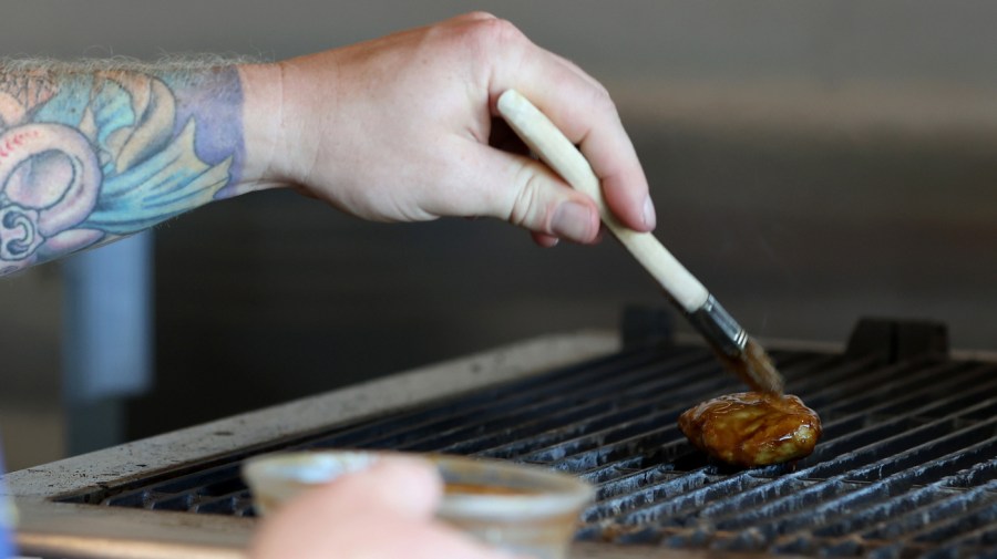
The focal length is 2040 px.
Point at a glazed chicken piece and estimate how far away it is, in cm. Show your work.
Position in the image: (752, 428)
Opposite edges: (679, 425), (820, 431)
Apparent size = sqrt((820 - 679)^2 + (431 - 425)^2) = 141 px
Actual size ≈ 6.0 cm
Distance from the camera = focal length * actual size / apparent size = 2040 * 6.0 / 141 = 86.8 cm
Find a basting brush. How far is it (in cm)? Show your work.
Position in the image: (647, 249)
Opposite edges: (503, 94), (780, 393)
Apparent size = sqrt((780 - 503)^2 + (393 - 94)^2) = 408 px
Actual size ≈ 17.6 cm
Distance from the camera = focal length * actual size / apparent size = 2040 * 17.6 / 408 = 88.0 cm
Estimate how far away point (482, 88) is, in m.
0.871
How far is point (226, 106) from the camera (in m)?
0.904
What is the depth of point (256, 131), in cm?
90.1
